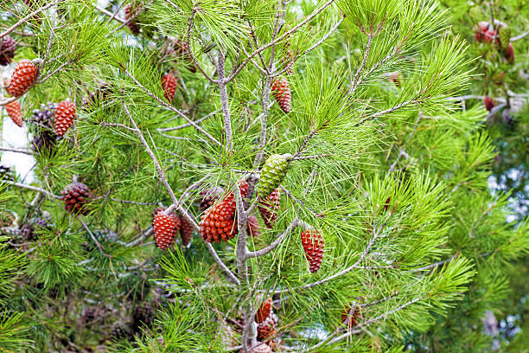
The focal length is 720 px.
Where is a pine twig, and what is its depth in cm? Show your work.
Pixel: (169, 106)
Endpoints: (121, 68), (221, 145)
Apparent size = √((221 − 121)² + (145 − 68)²) = 126 px
Actual size ≈ 19.6 cm
Depth = focal length × actual size ÷ apparent size = 720 × 19.6 ÷ 126 = 112.0 cm
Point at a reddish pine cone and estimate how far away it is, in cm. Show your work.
Pixel: (221, 218)
Endpoints: (207, 240), (245, 182)
Apparent size = √((245 − 207)² + (240 − 182)²) = 69 px
Actual size ≈ 9.9 cm
Depth = focal length × actual size ÷ apparent size = 720 × 9.9 ÷ 69 = 103.3 cm
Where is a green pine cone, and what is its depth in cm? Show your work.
Pixel: (272, 174)
Endpoints: (260, 196), (283, 154)
Apparent size = √((283 − 260)² + (196 − 154)²) = 48 px
Actual size ≈ 6.3 cm
Depth = focal length × actual size ÷ apparent size = 720 × 6.3 ÷ 48 = 94.5 cm
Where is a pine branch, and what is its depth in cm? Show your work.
Pixel: (344, 270)
Endpoints: (277, 293), (382, 236)
Apparent size = √((382 − 277)² + (293 − 236)²) = 119 px
Actual size ≈ 19.7 cm
Depth = focal length × actual size ÷ apparent size = 720 × 19.7 ÷ 119 = 119.2 cm
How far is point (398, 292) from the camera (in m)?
1.231
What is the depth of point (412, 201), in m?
1.177
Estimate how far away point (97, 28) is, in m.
1.193
